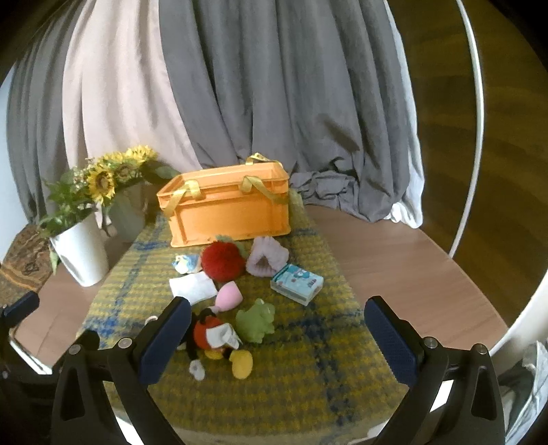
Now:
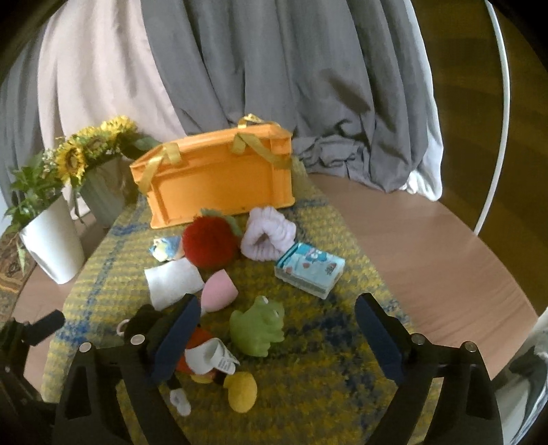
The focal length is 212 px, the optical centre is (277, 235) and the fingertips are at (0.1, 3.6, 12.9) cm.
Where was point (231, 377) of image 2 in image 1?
[235, 352]
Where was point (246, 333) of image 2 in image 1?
[247, 324]
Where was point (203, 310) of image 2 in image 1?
[216, 310]
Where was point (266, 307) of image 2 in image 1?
[262, 306]
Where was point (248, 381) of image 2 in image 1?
[247, 357]
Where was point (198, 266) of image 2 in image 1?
[212, 278]
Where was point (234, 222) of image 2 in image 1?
[242, 246]
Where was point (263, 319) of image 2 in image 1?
[260, 313]
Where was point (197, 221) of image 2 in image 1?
[213, 245]
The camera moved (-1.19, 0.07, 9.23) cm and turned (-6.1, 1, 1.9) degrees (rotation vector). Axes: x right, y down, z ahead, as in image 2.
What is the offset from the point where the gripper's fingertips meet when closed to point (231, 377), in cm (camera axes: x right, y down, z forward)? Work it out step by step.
In image 1: (235, 352)
Lens distortion: too large to triangulate
Estimated depth ≈ 14.3 cm
Right of the camera ≈ -3.8 cm
Down from the camera ≈ 11.7 cm
From the fingertips = (right, down, depth) - fingertips = (-3.8, 11.7, 14.3) - (0.1, 3.6, 12.9) = (-3.9, 8.1, 1.4) cm
If I closed now, would that point be between the fingertips? no
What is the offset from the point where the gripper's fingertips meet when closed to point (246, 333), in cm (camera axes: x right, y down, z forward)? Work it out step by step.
In image 1: (247, 324)
Lens distortion: small
With the camera's turn undone = (247, 324) rotated by (6.1, -1, -1.9) degrees = (247, 300)
Parallax in y = 300 - 333 = -33 px
Pixels from centre = 300 - 235 = 65 px
Depth = (focal length × move down - pixels from centre × move ahead) / parallax = (212 × 0.07 - 65 × 9.23) / (-33) = (14.84 - 599.95) / (-33) = -585.11 / (-33) = 17.7 cm
Right of the camera ≈ -2.8 cm
Down from the camera ≈ 8.9 cm
From the fingertips = (right, down, depth) - fingertips = (-2.8, 8.9, 17.7) - (0.1, 3.6, 12.9) = (-2.9, 5.3, 4.8) cm
If I closed now, would that point be between the fingertips? no
